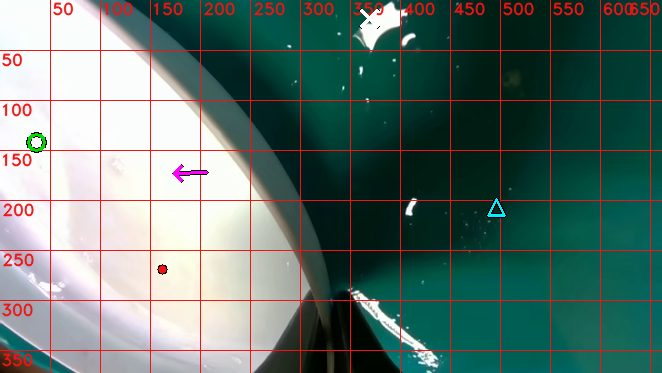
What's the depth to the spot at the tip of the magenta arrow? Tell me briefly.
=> Maybe 110 mm.
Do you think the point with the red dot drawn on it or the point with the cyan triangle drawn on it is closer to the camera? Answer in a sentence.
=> I'd say the point with the cyan triangle drawn on it.
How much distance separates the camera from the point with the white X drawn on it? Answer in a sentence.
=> The point with the white X drawn on it sits about 69 mm away.
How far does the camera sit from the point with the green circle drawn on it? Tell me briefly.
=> 124 mm, roughly.
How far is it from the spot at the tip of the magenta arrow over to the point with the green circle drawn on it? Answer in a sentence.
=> They're about 61 mm apart.
